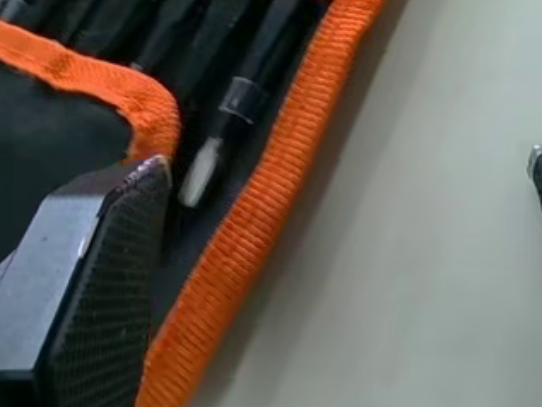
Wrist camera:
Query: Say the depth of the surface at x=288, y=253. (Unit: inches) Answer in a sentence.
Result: The surface at x=288, y=253 lies at roughly 4.7 in from the camera.
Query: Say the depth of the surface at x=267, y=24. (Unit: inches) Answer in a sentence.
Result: The surface at x=267, y=24 lies at roughly 5.0 in from the camera.
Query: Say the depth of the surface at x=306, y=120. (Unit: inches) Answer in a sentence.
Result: The surface at x=306, y=120 lies at roughly 4.6 in from the camera.
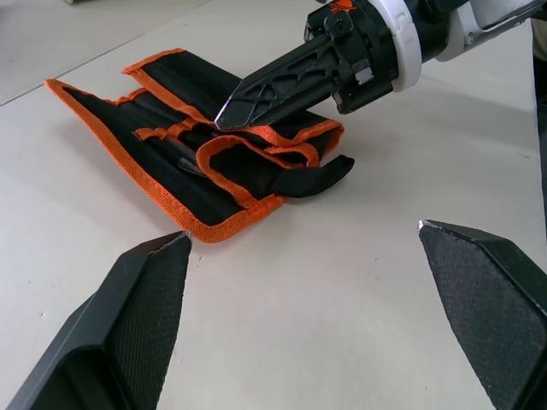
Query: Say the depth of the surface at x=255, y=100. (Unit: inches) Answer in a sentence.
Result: The surface at x=255, y=100 lies at roughly 7.8 in from the camera.
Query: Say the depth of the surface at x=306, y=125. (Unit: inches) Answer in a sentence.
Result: The surface at x=306, y=125 lies at roughly 8.9 in from the camera.
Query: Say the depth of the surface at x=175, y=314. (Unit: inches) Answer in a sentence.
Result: The surface at x=175, y=314 lies at roughly 3.4 in from the camera.
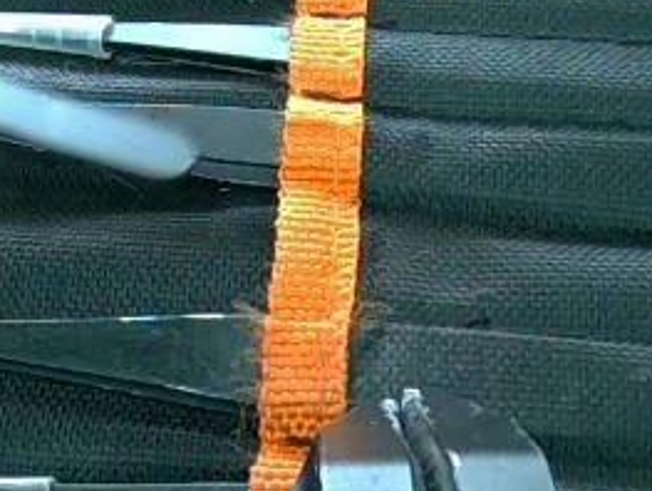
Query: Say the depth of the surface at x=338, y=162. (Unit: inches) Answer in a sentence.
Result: The surface at x=338, y=162 lies at roughly 5.3 in from the camera.
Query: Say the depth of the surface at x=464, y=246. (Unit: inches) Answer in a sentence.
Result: The surface at x=464, y=246 lies at roughly 5.1 in from the camera.
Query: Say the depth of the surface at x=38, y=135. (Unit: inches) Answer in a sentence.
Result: The surface at x=38, y=135 lies at roughly 5.0 in from the camera.
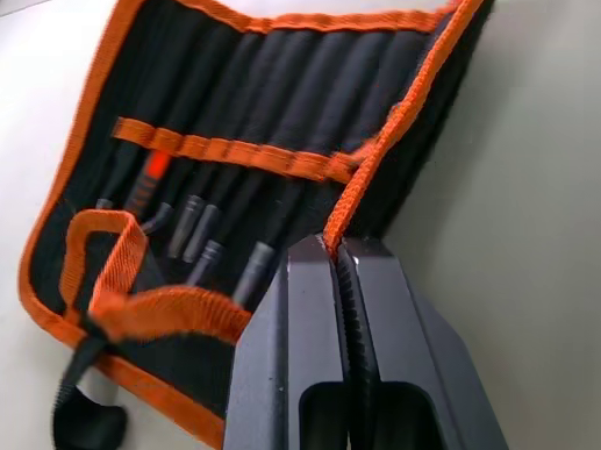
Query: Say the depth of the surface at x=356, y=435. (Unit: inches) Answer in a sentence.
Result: The surface at x=356, y=435 lies at roughly 2.6 in from the camera.
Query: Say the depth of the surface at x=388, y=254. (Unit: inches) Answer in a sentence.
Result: The surface at x=388, y=254 lies at roughly 3.2 in from the camera.
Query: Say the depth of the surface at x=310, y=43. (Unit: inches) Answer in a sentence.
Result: The surface at x=310, y=43 lies at roughly 6.6 in from the camera.
